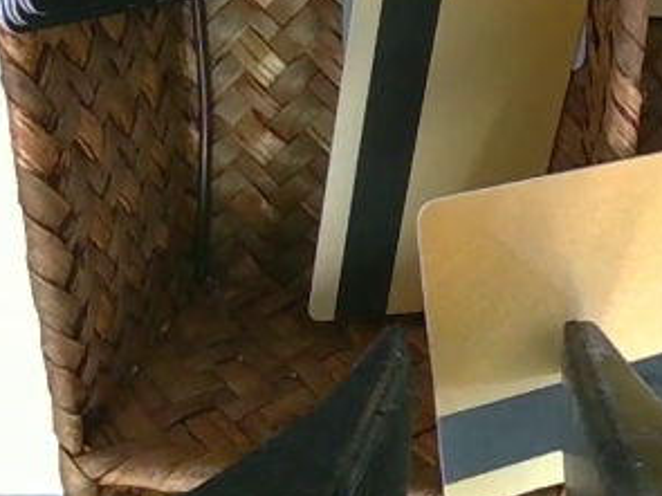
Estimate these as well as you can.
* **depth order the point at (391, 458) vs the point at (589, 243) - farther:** the point at (589, 243)
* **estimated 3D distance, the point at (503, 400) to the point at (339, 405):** 4.9 cm
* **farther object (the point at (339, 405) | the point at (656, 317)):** the point at (656, 317)
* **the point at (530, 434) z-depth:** 15.5 cm
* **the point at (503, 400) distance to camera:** 15.2 cm
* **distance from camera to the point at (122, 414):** 19.7 cm
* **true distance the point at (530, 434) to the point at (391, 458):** 4.7 cm
